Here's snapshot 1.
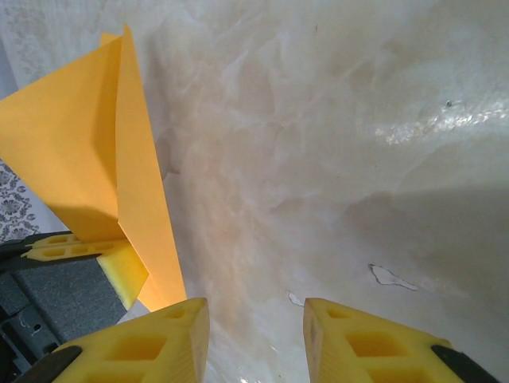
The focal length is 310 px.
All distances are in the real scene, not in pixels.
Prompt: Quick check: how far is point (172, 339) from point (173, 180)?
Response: Approx. 152 millimetres.

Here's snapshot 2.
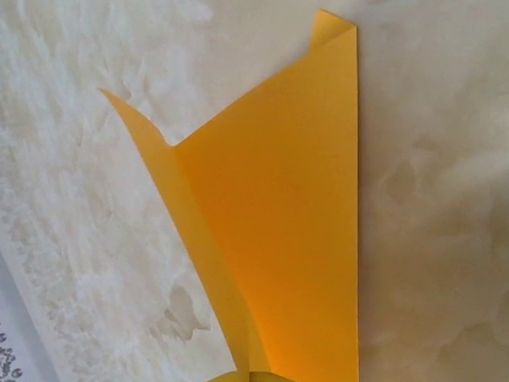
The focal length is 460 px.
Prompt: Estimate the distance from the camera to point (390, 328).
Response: Approx. 125 millimetres.

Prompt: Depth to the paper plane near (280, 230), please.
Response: Approx. 143 millimetres.

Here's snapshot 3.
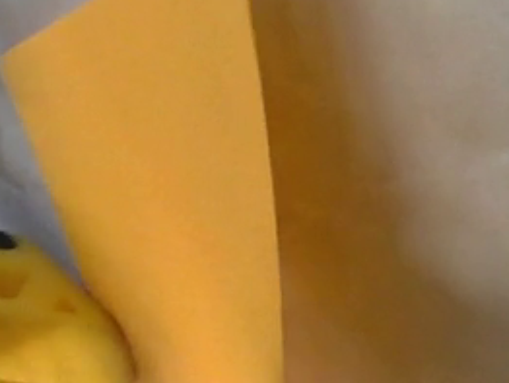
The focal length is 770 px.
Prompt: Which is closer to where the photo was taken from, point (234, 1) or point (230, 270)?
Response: Point (234, 1).

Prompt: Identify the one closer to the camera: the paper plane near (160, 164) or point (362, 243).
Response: Point (362, 243).

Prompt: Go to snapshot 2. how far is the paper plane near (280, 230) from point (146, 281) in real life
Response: Approx. 135 millimetres.

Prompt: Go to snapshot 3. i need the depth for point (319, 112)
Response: Approx. 86 millimetres.

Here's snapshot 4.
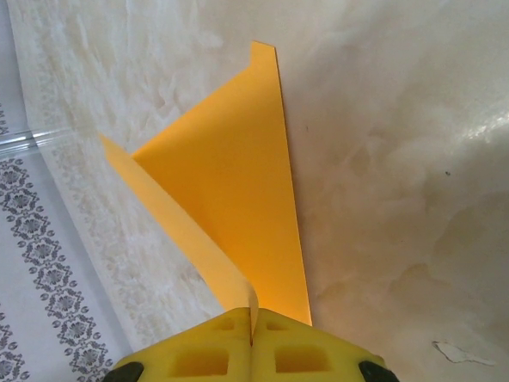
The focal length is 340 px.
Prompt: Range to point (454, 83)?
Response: Approx. 82 millimetres.

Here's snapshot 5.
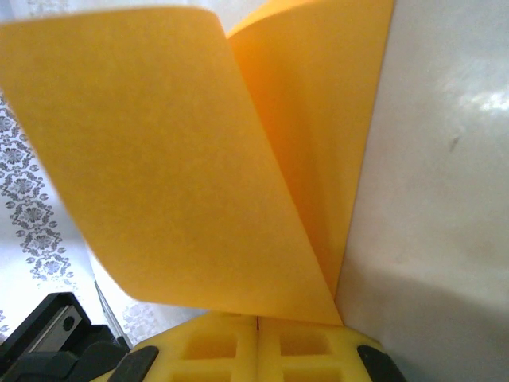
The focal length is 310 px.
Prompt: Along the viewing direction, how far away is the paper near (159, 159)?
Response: Approx. 56 millimetres.

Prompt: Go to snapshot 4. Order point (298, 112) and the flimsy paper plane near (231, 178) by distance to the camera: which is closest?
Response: Point (298, 112).

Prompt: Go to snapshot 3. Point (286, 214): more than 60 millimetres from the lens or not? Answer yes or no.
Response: Yes.

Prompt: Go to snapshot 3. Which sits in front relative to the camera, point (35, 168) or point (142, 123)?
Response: Point (142, 123).

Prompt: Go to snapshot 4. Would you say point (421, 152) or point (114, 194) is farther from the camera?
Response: Point (114, 194).

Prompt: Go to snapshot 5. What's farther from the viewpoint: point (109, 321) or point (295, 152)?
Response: Point (109, 321).

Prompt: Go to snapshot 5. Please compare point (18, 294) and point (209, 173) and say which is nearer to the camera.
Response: Point (209, 173).

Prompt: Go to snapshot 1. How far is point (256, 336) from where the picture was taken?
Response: Approx. 185 millimetres.

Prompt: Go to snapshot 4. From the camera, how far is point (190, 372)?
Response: Approx. 70 millimetres.

